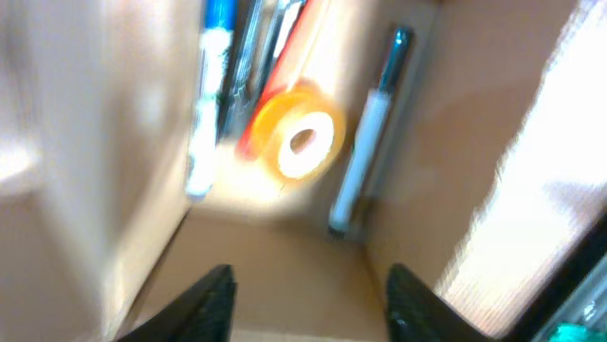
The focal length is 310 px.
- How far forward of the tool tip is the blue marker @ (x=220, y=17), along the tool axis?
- Close to 0.109 metres.
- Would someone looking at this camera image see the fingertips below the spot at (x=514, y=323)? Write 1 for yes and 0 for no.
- 0.
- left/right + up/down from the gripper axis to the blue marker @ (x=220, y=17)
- It's 0.044 metres left and 0.074 metres up in the gripper's frame.
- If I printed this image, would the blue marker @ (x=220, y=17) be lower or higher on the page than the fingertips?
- The blue marker @ (x=220, y=17) is higher in the image.
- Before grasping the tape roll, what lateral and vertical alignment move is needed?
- That's 0.004 metres left and 0.014 metres up.
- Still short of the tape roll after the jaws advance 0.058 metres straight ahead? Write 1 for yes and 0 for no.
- 1
